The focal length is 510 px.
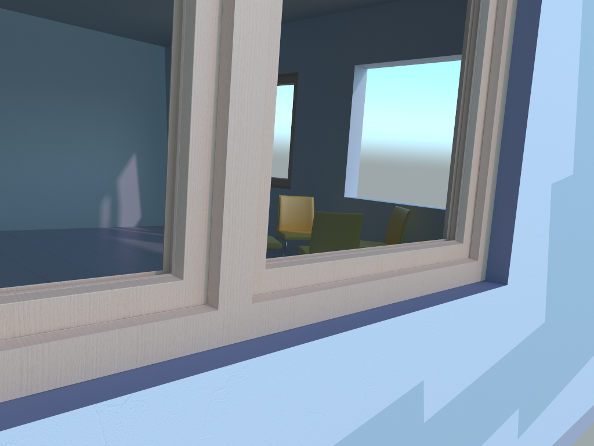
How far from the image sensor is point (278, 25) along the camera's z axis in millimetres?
857

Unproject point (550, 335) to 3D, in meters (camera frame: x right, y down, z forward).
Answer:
(0.89, 0.39, 1.81)

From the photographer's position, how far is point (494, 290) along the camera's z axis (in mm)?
1408

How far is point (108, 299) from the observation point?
2.32 feet

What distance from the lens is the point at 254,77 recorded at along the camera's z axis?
2.64 ft

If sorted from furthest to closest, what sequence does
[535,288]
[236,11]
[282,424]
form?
[535,288] > [282,424] > [236,11]

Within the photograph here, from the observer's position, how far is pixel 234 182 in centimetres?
80

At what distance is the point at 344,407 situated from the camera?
0.98m

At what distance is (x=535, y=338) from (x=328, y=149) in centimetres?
370

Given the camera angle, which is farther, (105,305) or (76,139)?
(76,139)

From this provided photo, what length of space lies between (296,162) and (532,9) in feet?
13.7

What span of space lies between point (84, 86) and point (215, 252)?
6.45m

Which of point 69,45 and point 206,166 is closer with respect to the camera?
point 206,166

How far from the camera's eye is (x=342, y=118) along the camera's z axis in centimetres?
505

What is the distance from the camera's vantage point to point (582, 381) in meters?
2.19

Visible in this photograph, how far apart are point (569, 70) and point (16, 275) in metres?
3.93

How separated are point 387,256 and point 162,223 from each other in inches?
253

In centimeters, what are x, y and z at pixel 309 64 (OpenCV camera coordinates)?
(13, -165, 534)

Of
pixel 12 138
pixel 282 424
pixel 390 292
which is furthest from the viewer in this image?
pixel 12 138

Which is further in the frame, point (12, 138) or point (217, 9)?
point (12, 138)

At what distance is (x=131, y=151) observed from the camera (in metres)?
6.92

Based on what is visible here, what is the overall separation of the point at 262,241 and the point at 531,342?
118 cm

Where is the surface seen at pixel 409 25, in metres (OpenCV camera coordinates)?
(0.98, -1.72, 4.49)
